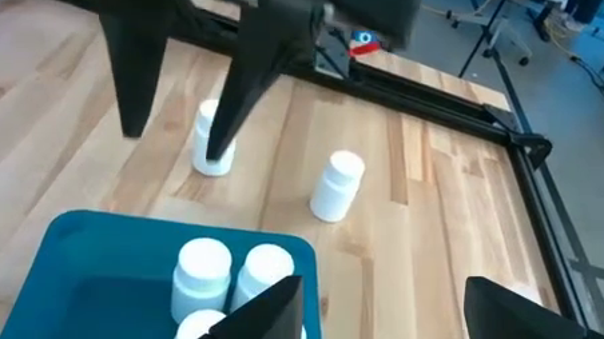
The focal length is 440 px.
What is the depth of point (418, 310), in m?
0.432
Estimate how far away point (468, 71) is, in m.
3.045
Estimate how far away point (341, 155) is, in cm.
43.5
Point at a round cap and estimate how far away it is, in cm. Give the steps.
Position in the image: (267, 267)
Edges: (240, 279), (286, 252)
Size in pixels = sqrt((286 - 240)^2 + (279 - 252)^2) = 53 px
Real size: about 3.9 cm
Depth = focal length * real size / size in pixels = 440 * 3.9 / 53 = 32.4 cm
